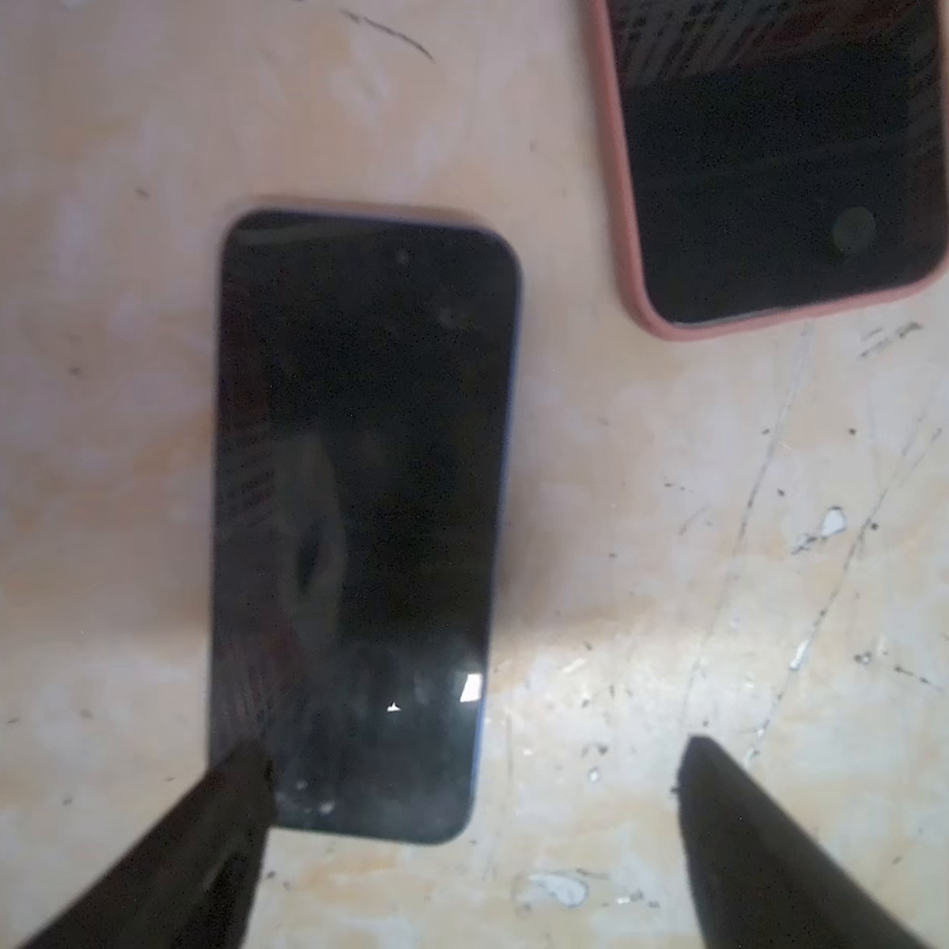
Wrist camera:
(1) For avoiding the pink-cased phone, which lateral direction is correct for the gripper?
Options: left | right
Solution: left
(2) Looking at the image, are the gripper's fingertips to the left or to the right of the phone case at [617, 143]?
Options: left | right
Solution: left
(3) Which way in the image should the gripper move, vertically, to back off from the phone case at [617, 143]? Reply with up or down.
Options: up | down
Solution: down
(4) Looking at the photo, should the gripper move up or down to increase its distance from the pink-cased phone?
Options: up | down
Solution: down
